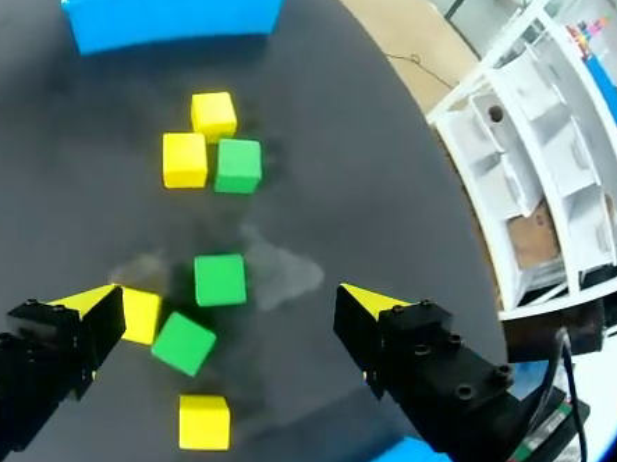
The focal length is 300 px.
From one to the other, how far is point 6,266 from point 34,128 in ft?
0.415

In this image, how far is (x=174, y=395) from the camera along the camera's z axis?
166 mm

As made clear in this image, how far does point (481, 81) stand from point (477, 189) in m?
0.503

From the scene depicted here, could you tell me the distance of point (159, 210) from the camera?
0.635 feet

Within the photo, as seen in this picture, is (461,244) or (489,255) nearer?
(461,244)

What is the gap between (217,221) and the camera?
20.8 cm

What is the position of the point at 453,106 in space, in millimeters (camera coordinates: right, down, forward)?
(788, -594, 1304)

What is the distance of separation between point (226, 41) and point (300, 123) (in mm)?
126

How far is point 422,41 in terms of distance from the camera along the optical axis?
1.688 m

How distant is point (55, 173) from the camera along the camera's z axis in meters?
0.165

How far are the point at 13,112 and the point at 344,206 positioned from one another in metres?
0.327

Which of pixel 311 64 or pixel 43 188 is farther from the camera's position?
pixel 311 64

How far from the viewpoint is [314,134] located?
25.9 cm

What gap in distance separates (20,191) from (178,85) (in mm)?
173

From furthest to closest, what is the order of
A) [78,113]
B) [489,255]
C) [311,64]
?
[489,255], [311,64], [78,113]

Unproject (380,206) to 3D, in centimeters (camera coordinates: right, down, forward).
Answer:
(6.7, -2.0, 26.4)

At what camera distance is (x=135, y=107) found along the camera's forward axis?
203 millimetres

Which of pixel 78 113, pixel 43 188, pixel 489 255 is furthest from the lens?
pixel 489 255

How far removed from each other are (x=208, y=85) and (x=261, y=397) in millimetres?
266

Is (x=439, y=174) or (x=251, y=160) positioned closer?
(x=251, y=160)

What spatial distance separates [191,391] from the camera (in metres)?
0.172

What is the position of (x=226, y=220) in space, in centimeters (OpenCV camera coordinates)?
(-6.0, -0.7, 21.1)

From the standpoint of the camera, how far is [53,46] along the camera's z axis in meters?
0.176
